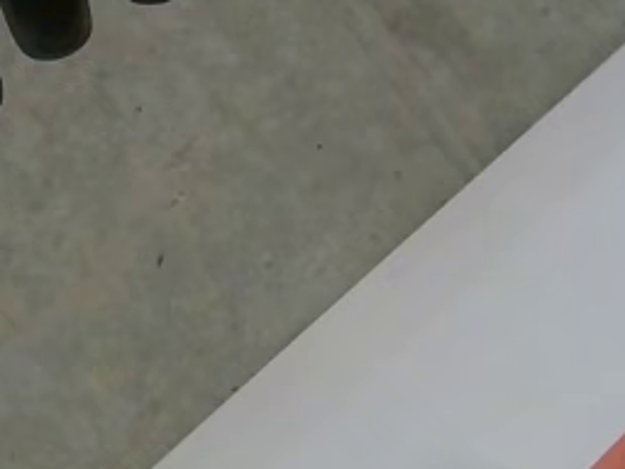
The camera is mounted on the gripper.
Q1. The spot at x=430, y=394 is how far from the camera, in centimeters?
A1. about 41.8 centimeters

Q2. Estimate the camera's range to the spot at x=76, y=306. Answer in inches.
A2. about 24.5 inches

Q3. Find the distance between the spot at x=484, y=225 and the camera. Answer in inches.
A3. about 22.3 inches

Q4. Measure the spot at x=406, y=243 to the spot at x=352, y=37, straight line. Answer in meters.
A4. about 0.142 meters

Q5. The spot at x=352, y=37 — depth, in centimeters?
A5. about 66.2 centimeters

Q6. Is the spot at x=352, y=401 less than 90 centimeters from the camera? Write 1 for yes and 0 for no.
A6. 1

